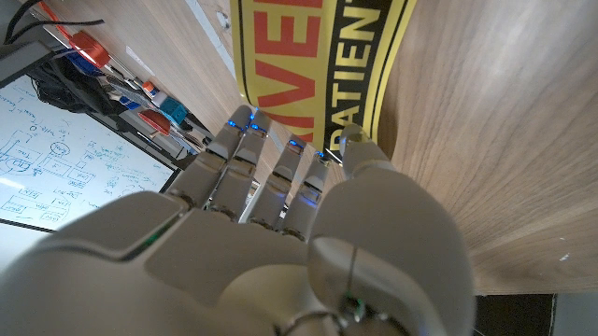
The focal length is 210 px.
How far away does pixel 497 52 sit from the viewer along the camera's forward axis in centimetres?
11.7

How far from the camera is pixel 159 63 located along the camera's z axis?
370 millimetres

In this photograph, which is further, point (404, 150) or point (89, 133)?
point (89, 133)

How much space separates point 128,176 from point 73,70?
34.93 inches

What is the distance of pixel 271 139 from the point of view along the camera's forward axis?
15.50 inches

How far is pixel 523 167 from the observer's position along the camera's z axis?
0.169 metres

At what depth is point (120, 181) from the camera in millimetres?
1653

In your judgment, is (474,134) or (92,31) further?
(92,31)

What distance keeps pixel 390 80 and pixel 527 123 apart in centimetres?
9.3

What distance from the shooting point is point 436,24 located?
12.1 cm

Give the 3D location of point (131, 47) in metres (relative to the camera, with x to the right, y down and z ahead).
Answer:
(-0.293, -0.209, 0.371)

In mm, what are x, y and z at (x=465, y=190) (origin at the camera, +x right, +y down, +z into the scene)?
(189, 18, 228)

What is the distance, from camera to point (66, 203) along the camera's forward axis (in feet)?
4.700

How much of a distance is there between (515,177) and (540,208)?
5.0 cm

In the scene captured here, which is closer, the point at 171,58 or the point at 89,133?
the point at 171,58

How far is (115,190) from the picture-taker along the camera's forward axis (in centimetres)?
164.4

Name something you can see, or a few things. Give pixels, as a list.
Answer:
- sticker [322, 65]

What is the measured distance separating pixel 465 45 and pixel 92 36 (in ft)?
3.017
